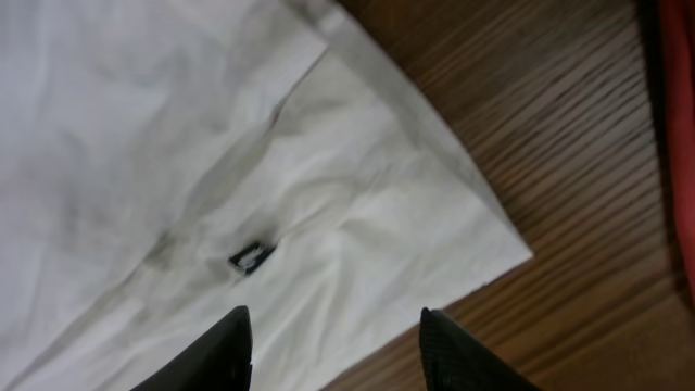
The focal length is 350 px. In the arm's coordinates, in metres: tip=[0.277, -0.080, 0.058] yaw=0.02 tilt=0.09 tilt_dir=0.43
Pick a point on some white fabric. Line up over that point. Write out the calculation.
White fabric: at (209, 131)
Spot straight below the gripper: (332, 214)
Offset right in the picture ≈ -0.049 m
Offset up in the picture ≈ 0.037 m
Picture right, in the arm's axes = (cos(yaw), sin(yaw)) = (cos(0.02), sin(0.02)) = (1.000, 0.020)
Picture up, in the arm's axes = (-sin(yaw), cos(yaw)) = (-0.020, 1.000)
Move = offset right × picture right + offset up × picture up = -0.049 × (1.000, 0.020) + 0.037 × (-0.020, 1.000) = (-0.050, 0.036) m
Target = tip + move = (0.277, -0.080) + (-0.050, 0.036) = (0.227, -0.044) m
Length of the move = √((-0.050)² + 0.036²) = 0.062 m
Lined up already (within 0.02 m)? 0.062 ≥ 0.02, so no
